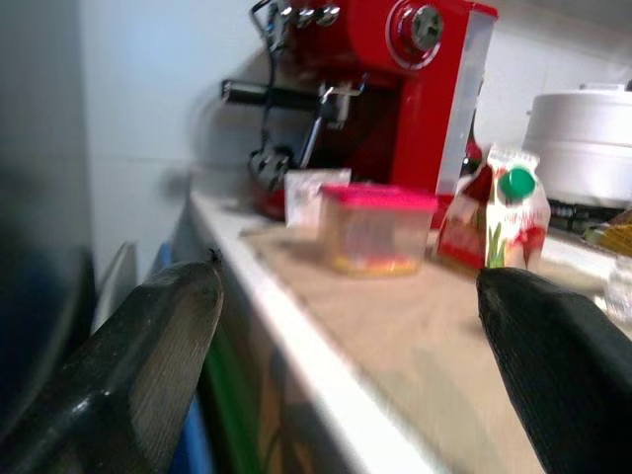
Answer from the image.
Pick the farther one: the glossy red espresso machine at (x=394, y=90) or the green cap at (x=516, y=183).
the glossy red espresso machine
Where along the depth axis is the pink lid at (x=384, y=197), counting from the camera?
31.3 centimetres
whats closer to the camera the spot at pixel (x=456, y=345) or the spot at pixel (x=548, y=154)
the spot at pixel (x=456, y=345)
